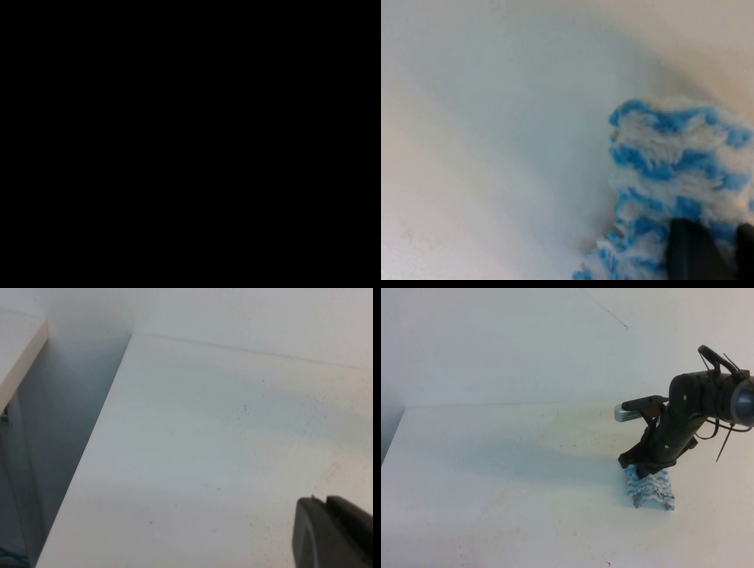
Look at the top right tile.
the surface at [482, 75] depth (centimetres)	15.5
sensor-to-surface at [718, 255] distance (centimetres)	8.8
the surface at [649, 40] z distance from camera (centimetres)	14.5
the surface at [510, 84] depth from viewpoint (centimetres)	15.4
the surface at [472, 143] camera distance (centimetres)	16.0
